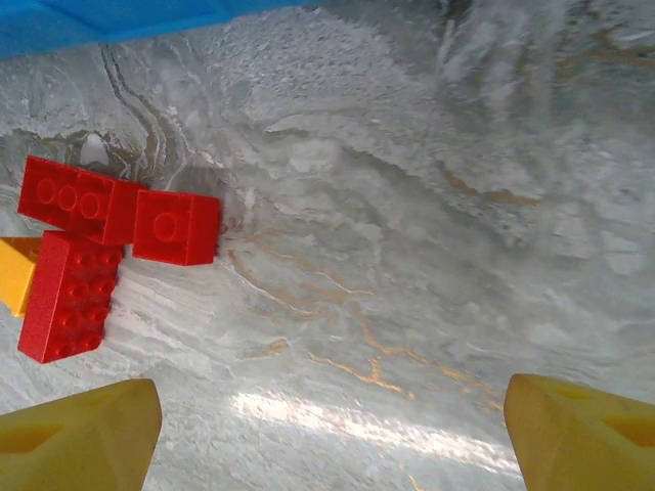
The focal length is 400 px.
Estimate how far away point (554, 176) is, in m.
0.147
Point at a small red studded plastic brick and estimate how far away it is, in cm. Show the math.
Location: (76, 270)
Opposite edges: (54, 360), (84, 239)
Span in the image = sqrt((84 - 54)^2 + (360 - 239)^2) = 125 px
True span: about 6.4 cm
Distance = focal length * true span / span in the image = 400 * 6.4 / 125 = 20.5 cm
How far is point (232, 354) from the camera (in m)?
0.194
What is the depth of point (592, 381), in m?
0.143
